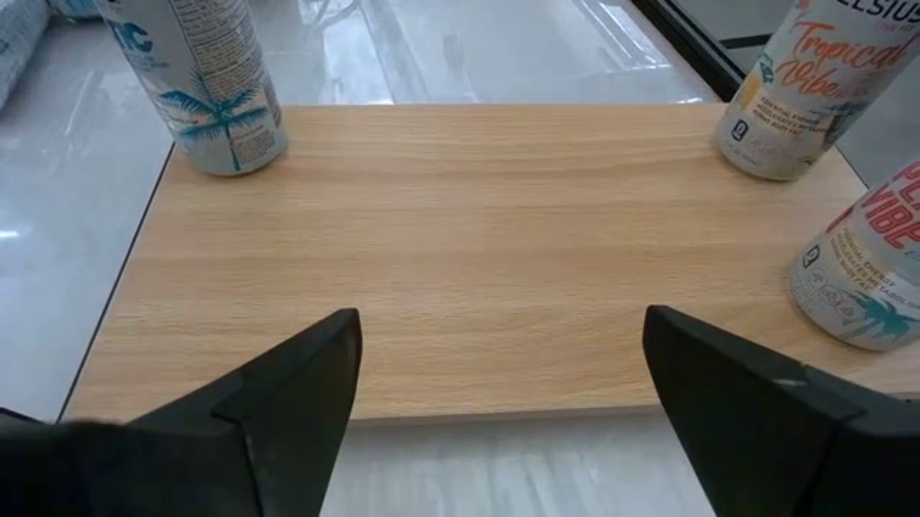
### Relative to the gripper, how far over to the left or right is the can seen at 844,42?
Around 0.154 m right.

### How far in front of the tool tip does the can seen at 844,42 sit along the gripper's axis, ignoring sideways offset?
0.121 m in the pointing direction.

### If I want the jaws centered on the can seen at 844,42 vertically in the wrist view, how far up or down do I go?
0.073 m up relative to the gripper axis.

